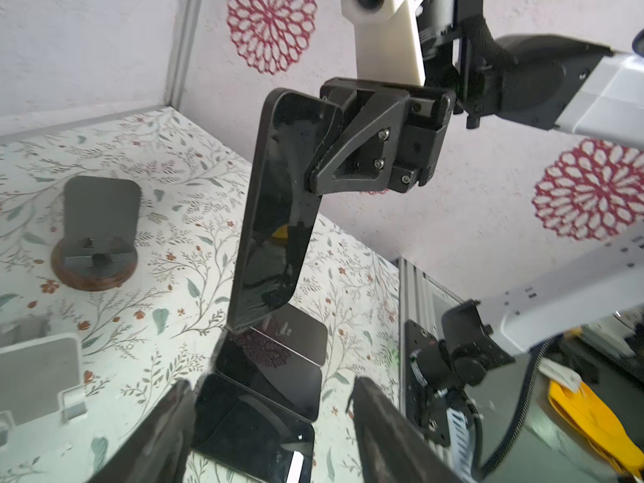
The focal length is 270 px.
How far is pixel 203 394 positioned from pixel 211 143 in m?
0.539

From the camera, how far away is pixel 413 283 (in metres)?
0.717

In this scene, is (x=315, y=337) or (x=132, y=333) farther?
(x=315, y=337)

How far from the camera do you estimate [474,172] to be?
64.8 centimetres

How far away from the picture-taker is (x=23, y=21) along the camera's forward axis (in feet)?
1.053

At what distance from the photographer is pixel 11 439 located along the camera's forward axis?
0.584ft

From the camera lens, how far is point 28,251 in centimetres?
26.8

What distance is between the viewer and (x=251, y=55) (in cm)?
61.5

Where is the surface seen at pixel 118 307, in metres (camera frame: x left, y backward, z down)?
(0.245, -0.291, 0.075)

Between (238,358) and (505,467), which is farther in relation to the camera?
(505,467)

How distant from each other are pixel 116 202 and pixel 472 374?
51.1 cm

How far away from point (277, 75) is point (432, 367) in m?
0.643

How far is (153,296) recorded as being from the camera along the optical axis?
323 millimetres

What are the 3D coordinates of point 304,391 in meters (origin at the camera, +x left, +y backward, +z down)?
(0.027, -0.359, 0.185)

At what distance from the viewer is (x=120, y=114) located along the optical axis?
1.709ft

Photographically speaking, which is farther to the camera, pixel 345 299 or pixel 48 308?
pixel 345 299

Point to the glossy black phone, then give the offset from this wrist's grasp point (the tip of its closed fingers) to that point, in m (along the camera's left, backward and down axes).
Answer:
(273,217), offset (0.015, -0.072, -0.064)

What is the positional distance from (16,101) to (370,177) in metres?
0.572
